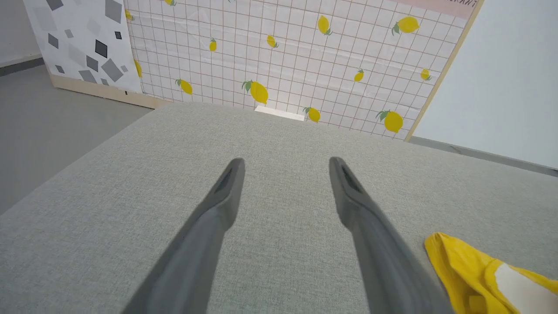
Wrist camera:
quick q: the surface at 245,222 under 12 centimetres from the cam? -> no
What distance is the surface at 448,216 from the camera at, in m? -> 0.269 metres, roughly.
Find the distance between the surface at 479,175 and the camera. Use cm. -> 36.7 centimetres or so.
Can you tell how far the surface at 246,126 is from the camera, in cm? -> About 39.3 centimetres.
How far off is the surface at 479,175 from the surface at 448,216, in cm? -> It comes to 17.4 centimetres.
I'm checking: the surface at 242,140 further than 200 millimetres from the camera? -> yes
